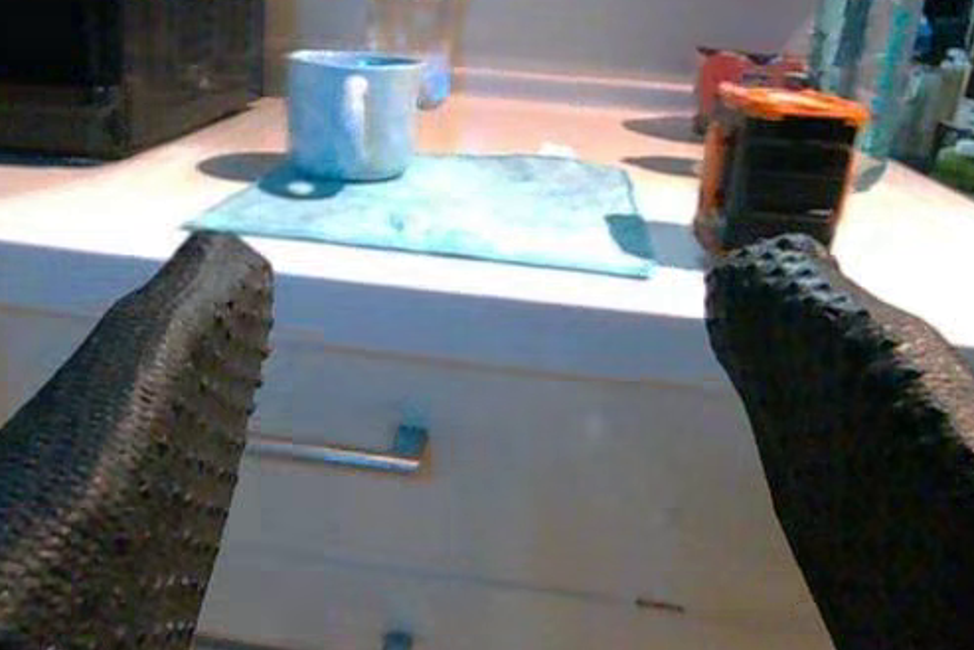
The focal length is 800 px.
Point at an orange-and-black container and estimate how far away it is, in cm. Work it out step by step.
Position in the image: (777, 143)
Edges: (704, 163), (848, 180)
Apparent size = sqrt((848 - 704)^2 + (180 - 163)^2) = 145 px
True size ≈ 6.5 cm
Depth = focal length * true size / apparent size = 800 * 6.5 / 145 = 35.9 cm
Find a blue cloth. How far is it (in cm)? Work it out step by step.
Position in the image: (536, 212)
Edges: (261, 181), (642, 222)
Apparent size = sqrt((642 - 261)^2 + (222 - 181)^2) = 383 px
True size ≈ 21.8 cm
Depth = focal length * true size / apparent size = 800 * 21.8 / 383 = 45.5 cm
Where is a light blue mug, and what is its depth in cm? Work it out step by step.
Position in the image: (352, 99)
Edges: (288, 113), (415, 119)
Apparent size = sqrt((415 - 288)^2 + (119 - 113)^2) = 127 px
True size ≈ 7.6 cm
Depth = focal length * true size / apparent size = 800 * 7.6 / 127 = 47.9 cm
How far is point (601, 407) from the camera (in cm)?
32.7
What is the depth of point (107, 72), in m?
0.485
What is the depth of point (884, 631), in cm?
6.8
